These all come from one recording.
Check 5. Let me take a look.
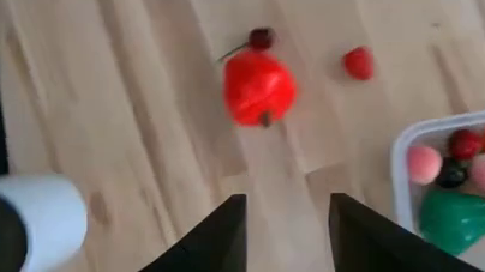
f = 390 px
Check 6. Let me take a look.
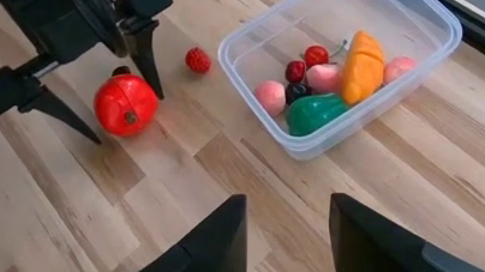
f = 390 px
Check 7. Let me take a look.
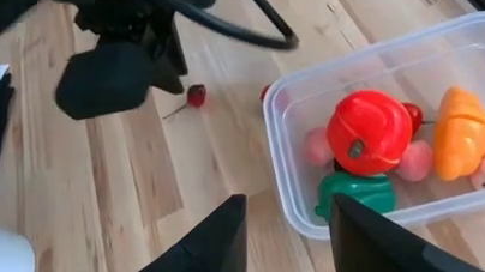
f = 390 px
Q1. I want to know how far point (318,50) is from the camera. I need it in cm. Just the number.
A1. 39.0

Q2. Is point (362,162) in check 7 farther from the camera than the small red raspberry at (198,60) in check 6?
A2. No.

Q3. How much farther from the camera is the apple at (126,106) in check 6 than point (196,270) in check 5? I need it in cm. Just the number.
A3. 30.6

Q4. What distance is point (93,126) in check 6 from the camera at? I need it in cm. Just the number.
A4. 42.0

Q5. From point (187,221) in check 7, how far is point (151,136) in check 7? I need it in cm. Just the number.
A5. 10.6

